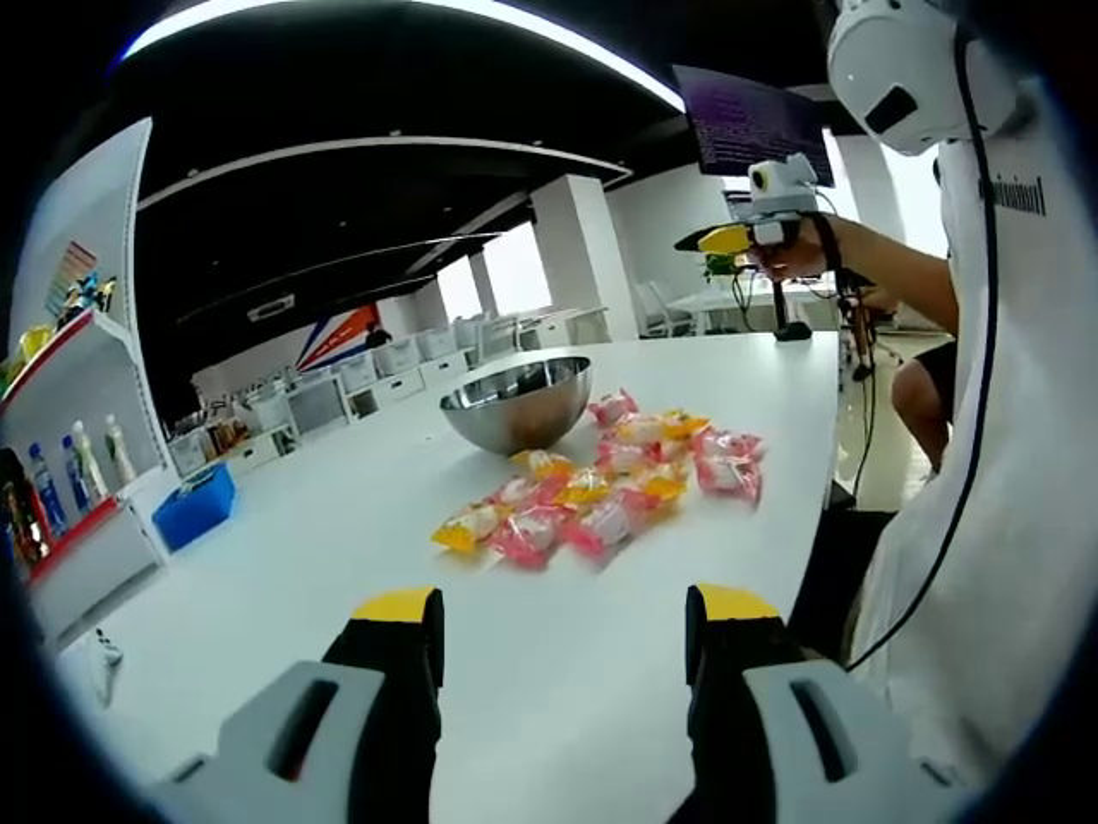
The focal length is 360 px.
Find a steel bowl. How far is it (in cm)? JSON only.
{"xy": [518, 400], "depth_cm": 36.1}
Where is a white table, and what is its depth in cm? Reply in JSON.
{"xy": [343, 531], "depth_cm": 35.5}
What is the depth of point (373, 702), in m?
0.04
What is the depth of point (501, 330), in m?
2.98
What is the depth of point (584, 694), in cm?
14.0
